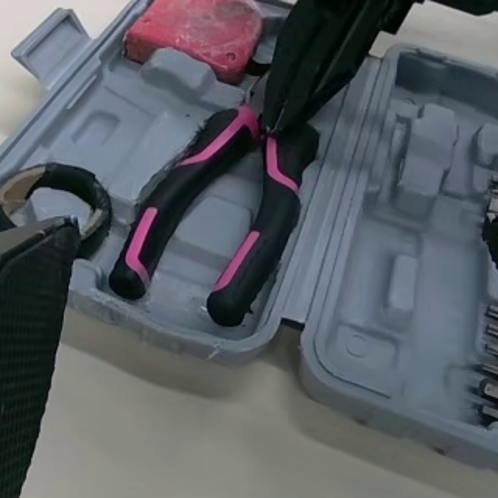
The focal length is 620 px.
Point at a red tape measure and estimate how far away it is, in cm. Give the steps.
Position in the image: (196, 22)
Edges: (142, 15), (259, 43)
Apparent size = √((259 - 142)² + (43 - 15)²) = 120 px
Real size ≈ 5.9 cm
Depth = focal length · real size / apparent size = 620 · 5.9 / 120 = 30.5 cm
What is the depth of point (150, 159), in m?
0.250
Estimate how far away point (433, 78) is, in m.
0.308
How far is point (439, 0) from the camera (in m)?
0.225
